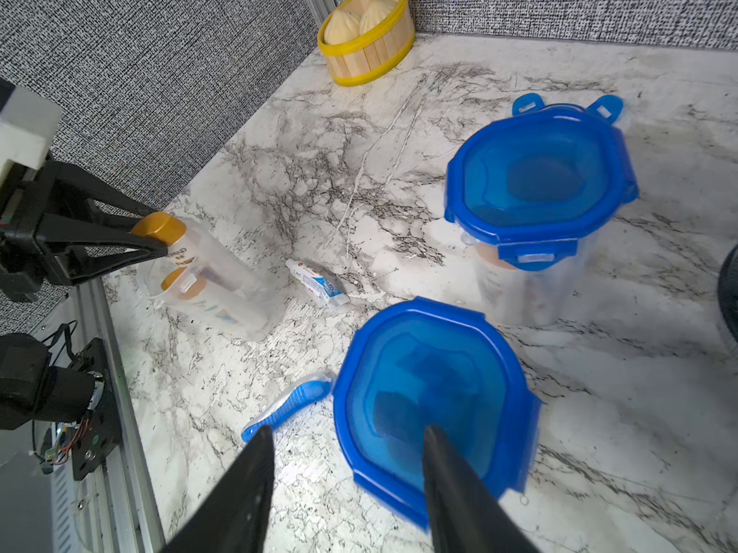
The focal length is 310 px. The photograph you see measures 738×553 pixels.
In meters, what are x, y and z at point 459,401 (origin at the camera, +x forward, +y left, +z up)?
(0.137, -0.038, -0.050)

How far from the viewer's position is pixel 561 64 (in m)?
0.40

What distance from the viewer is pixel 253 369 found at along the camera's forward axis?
0.36 metres

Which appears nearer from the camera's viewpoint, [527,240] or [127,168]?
[527,240]

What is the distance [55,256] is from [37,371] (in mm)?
275

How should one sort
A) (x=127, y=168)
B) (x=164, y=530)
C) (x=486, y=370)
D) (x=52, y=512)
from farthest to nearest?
(x=127, y=168) → (x=52, y=512) → (x=164, y=530) → (x=486, y=370)

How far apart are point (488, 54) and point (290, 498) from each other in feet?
1.89

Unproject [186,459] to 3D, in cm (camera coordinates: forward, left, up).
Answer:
(34.0, 20.6, -19.2)

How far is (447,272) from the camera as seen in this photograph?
328mm

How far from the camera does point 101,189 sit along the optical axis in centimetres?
23.2

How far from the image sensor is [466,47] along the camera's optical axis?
1.580 feet

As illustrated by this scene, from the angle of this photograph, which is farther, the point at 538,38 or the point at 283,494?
the point at 538,38

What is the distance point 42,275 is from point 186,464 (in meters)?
0.24

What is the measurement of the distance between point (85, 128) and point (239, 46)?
336 mm

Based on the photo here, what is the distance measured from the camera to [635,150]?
312 millimetres

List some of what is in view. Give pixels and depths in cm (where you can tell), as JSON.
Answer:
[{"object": "white bottle", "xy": [159, 229], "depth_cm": 24.4}, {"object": "open clear cup", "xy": [234, 302]}]

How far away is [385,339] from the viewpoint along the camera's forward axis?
161 millimetres

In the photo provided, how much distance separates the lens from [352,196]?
17.03 inches
